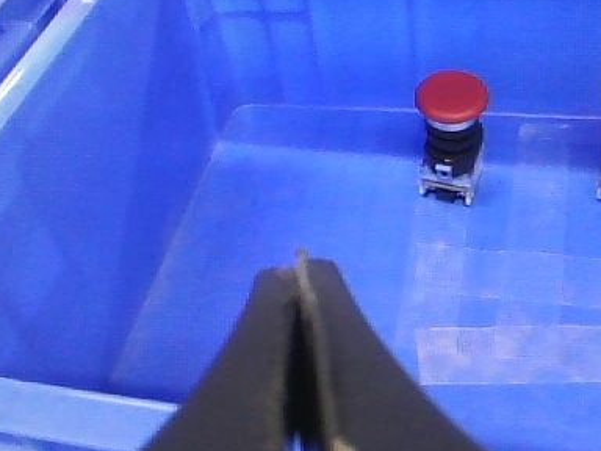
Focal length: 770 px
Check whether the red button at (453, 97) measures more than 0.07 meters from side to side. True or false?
False
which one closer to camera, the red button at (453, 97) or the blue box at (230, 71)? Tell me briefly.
That's the red button.
